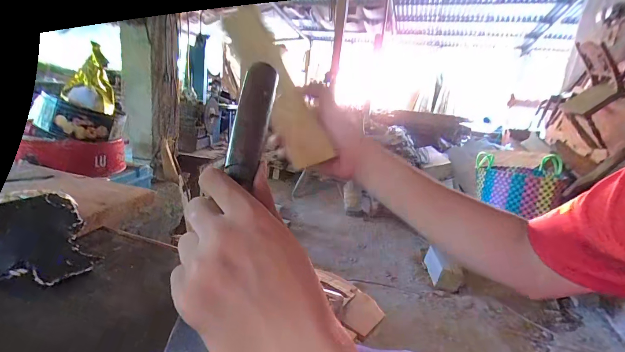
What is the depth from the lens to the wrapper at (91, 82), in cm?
75.9
